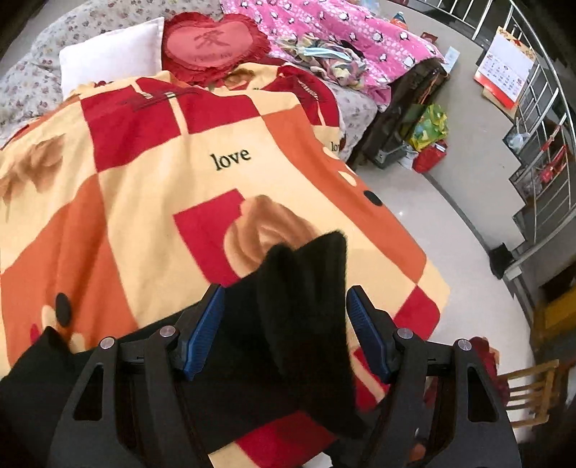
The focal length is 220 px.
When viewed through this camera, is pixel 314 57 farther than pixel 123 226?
Yes

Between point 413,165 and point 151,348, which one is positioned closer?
point 151,348

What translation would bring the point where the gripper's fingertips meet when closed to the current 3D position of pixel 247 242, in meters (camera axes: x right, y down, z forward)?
(-0.039, -0.027, 0.100)

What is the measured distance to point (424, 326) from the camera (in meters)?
0.219

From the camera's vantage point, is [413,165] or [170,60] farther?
[413,165]

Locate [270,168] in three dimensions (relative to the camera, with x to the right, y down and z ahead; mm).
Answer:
(-21, -91, 294)

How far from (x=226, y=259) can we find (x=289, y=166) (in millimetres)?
164

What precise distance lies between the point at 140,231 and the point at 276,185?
17.5 centimetres

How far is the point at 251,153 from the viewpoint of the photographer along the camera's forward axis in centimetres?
29.4

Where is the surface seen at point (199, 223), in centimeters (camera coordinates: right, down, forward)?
(-9.3, -1.3, 22.7)

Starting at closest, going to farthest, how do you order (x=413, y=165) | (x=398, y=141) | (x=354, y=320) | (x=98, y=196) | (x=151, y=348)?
(x=151, y=348) → (x=354, y=320) → (x=98, y=196) → (x=398, y=141) → (x=413, y=165)

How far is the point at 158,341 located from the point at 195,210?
188 millimetres

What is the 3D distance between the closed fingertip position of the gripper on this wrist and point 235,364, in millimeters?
76

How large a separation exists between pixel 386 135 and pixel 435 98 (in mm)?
805

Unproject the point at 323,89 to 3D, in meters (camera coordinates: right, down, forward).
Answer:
(0.108, -0.416, 0.530)

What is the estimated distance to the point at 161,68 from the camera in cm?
51.5

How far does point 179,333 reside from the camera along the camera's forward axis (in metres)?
0.073

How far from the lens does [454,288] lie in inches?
39.32

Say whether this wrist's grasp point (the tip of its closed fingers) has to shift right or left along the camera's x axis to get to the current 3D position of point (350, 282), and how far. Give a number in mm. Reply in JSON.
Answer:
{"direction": "right", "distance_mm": 71}

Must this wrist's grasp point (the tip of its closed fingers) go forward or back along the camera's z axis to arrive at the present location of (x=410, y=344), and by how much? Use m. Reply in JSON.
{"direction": "back", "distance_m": 0.067}

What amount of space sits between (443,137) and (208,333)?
192.4cm

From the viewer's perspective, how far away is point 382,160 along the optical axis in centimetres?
116.0

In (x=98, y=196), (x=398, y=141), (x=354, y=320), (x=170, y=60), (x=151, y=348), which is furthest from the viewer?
(x=398, y=141)

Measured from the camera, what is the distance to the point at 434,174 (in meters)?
1.507

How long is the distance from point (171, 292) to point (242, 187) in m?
0.151

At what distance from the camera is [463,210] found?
4.583 feet

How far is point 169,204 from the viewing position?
221 mm
